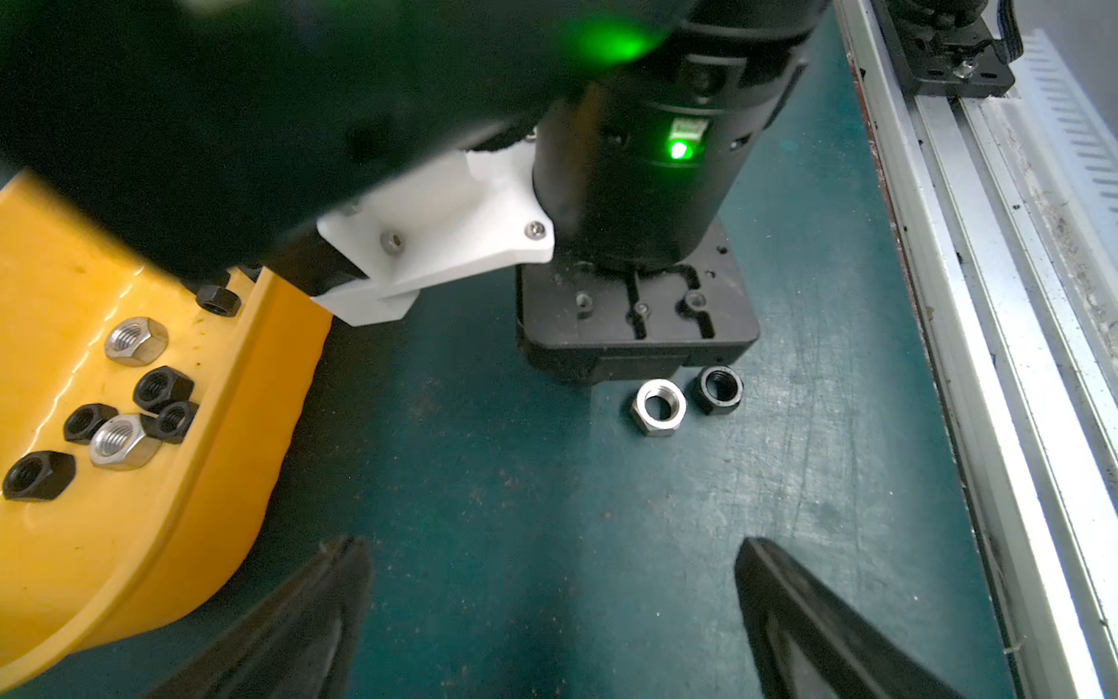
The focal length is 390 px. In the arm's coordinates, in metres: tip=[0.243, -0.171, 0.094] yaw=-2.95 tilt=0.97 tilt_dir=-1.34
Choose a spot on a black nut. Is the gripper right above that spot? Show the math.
Black nut: pixel (91, 416)
Where the gripper would land: (564, 562)
Error right in the picture ≈ -0.246 m
Error up in the picture ≈ 0.064 m
Picture right, in the arm's axes = (cos(yaw), sin(yaw)) = (cos(-2.95), sin(-2.95)) = (-0.982, -0.190)
Picture up, in the arm's axes = (-sin(yaw), cos(yaw)) = (0.190, -0.982)
Move = error right × picture right + error up × picture up = -0.246 × (-0.982, -0.190) + 0.064 × (0.190, -0.982) = (0.254, -0.016) m
New position = tip + move = (0.243, -0.171) + (0.254, -0.016) = (0.497, -0.187) m
Distance to move = √(0.254² + (-0.016)²) = 0.255 m
Lined up (within 0.02 m)? 0.255 ≥ 0.02, so no
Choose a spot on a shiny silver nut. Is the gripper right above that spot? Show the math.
Shiny silver nut: pixel (661, 394)
Where the gripper would land: (564, 562)
Error right in the picture ≈ 0.050 m
Error up in the picture ≈ 0.070 m
Picture right, in the arm's axes = (cos(yaw), sin(yaw)) = (cos(-2.95), sin(-2.95)) = (-0.982, -0.190)
Picture up, in the arm's axes = (-sin(yaw), cos(yaw)) = (0.190, -0.982)
Move = error right × picture right + error up × picture up = 0.050 × (-0.982, -0.190) + 0.070 × (0.190, -0.982) = (-0.036, -0.078) m
New position = tip + move = (0.243, -0.171) + (-0.036, -0.078) = (0.207, -0.249) m
Distance to move = √((-0.036)² + (-0.078)²) = 0.086 m
Lined up (within 0.02 m)? 0.086 ≥ 0.02, so no
